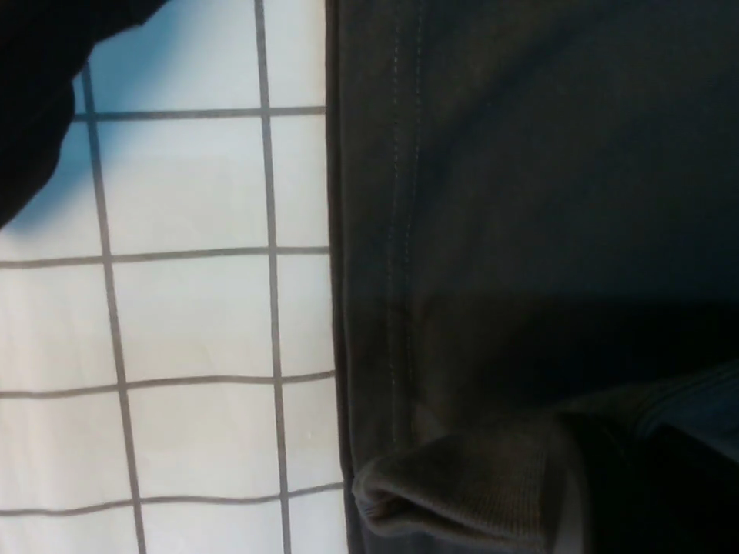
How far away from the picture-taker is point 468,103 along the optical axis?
197 mm

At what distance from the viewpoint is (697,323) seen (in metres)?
0.216

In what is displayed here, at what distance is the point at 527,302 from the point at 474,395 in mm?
33

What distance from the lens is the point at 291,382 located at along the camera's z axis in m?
0.216

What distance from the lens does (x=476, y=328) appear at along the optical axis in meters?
0.210

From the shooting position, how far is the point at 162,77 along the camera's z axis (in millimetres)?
191

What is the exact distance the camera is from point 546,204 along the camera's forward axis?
0.203 m

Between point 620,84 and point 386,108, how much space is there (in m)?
0.066

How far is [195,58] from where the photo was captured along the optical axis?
0.626ft

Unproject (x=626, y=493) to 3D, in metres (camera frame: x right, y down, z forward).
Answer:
(0.034, 0.029, 0.093)

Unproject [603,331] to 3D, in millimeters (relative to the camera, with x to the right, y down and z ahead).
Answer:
(71, 16, 213)

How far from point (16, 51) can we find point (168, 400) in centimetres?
11.2

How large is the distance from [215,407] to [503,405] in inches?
3.51

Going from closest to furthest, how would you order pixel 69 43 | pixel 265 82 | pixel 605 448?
pixel 605 448
pixel 69 43
pixel 265 82

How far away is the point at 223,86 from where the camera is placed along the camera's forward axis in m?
0.193

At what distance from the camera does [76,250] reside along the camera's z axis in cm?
19.9

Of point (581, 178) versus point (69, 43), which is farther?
point (581, 178)

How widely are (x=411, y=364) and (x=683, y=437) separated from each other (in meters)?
0.112

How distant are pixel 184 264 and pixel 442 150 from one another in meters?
0.082

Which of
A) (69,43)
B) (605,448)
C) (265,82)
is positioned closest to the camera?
(605,448)

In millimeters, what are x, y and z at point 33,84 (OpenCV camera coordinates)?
(-71, -40, 145)

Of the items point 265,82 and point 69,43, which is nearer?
point 69,43

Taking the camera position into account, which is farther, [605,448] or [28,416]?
[28,416]
